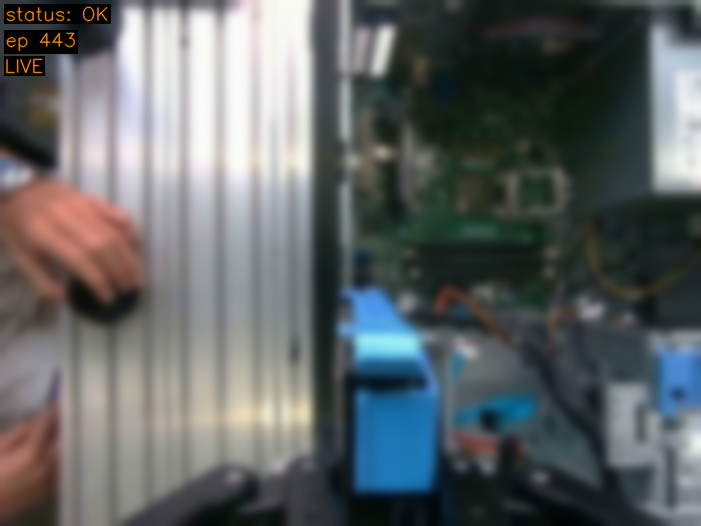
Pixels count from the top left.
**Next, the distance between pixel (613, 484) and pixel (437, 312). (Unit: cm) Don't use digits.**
Nineteen centimetres.

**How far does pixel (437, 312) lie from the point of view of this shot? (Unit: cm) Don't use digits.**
Thirty-nine centimetres.

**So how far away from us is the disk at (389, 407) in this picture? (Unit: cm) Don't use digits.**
Eleven centimetres.

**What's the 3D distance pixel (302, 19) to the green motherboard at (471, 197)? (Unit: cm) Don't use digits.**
Twenty-eight centimetres.

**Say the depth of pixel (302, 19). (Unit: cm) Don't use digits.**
Forty-nine centimetres.

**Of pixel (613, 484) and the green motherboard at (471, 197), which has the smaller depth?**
Pixel (613, 484).

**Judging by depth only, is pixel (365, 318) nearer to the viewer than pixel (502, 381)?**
Yes.

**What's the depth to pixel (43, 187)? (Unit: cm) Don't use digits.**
Forty-four centimetres.

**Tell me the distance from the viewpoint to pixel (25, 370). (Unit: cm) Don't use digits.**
Sixty-four centimetres.

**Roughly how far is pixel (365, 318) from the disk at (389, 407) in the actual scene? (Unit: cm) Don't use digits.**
Four centimetres.

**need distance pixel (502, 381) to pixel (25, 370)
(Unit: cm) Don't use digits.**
Sixty-seven centimetres.

